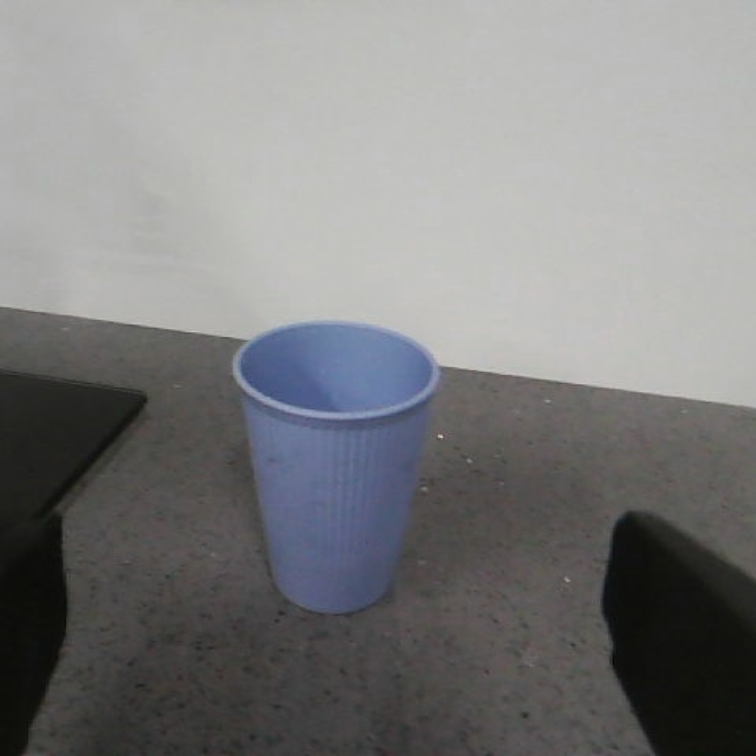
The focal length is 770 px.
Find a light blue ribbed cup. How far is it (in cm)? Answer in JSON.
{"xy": [337, 394], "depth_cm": 35.2}
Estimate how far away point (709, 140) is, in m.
0.46
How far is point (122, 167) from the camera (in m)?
0.53
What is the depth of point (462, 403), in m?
0.49
